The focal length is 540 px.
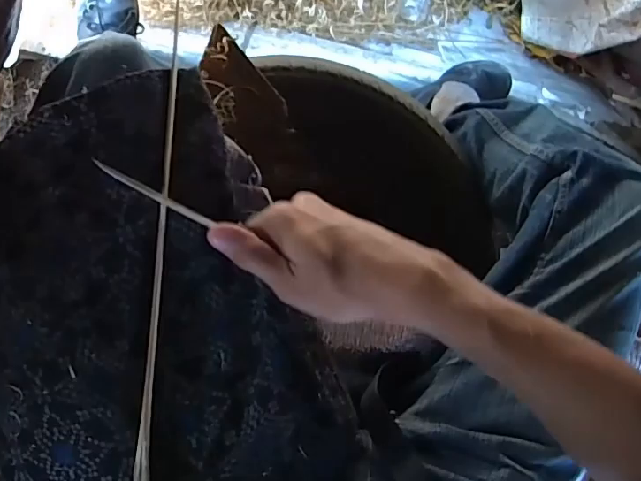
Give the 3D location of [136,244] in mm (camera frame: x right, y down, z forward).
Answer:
(-112, 3, 320)

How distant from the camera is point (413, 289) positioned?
1.034 ft

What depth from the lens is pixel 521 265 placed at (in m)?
0.503

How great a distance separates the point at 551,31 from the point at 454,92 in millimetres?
438

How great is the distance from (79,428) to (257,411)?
0.366 feet

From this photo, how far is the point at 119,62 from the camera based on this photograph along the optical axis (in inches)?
13.77

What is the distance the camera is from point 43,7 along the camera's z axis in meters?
0.826

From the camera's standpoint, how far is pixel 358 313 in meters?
0.324

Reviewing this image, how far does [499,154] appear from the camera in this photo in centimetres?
65.5

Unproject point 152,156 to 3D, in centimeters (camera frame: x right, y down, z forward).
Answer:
(-10.8, -5.5, 33.7)

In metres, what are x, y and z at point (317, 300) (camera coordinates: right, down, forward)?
(-0.001, 0.035, 0.325)

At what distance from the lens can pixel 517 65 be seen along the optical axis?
106.5 centimetres

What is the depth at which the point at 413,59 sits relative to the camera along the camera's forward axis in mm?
970

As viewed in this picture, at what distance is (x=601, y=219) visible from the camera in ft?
1.579
